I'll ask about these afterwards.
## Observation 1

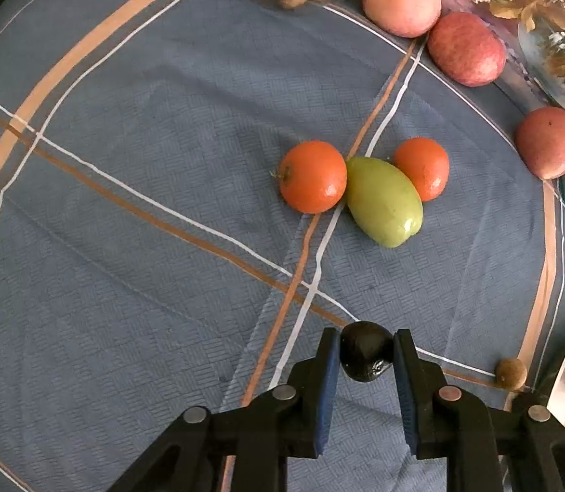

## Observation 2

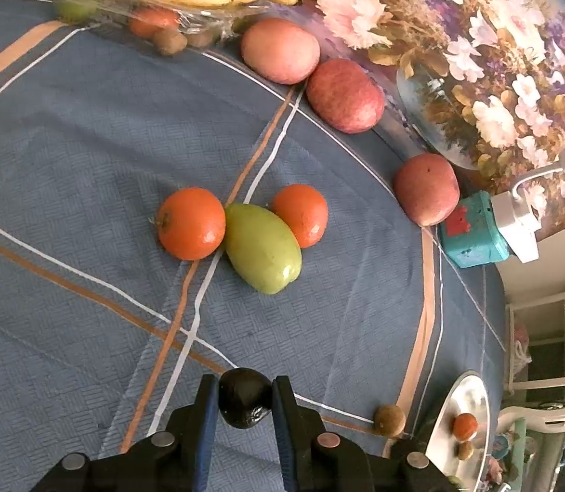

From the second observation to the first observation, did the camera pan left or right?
left
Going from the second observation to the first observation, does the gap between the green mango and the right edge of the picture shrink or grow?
shrink
